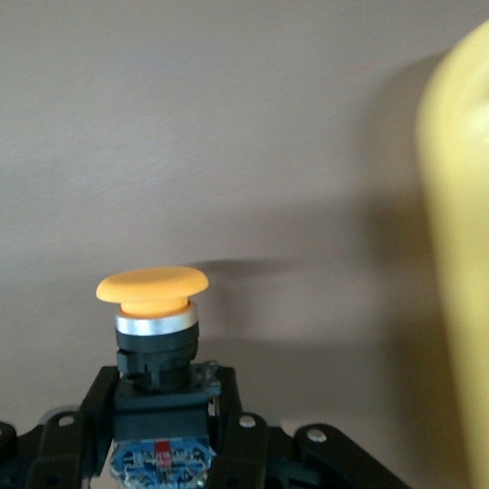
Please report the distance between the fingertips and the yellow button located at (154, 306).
approx. 50 mm

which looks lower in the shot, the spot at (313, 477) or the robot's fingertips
the spot at (313, 477)

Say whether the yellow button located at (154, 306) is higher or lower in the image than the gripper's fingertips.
higher

